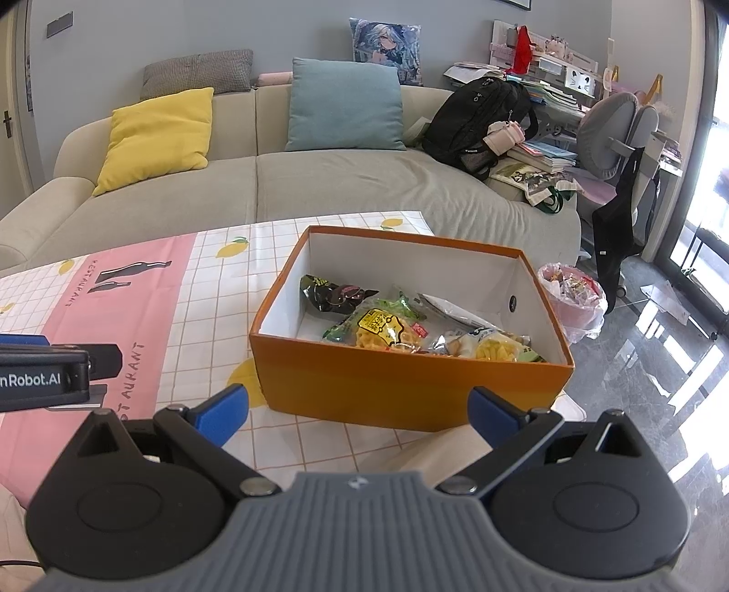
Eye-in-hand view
Query: Compute the depth of point 125,129 in camera coordinates.
[A] 408.4 centimeters [B] 93.2 centimeters [C] 152.6 centimeters [D] 249.6 centimeters
Result: B
Query: Quick one: depth of point 123,151?
[A] 91.3 centimeters [B] 192.3 centimeters [C] 404.8 centimeters
Result: A
Query: The open orange cardboard box seen at 410,387 is how far from the camera?
[A] 29.5 centimeters [B] 13.9 centimeters
Result: A
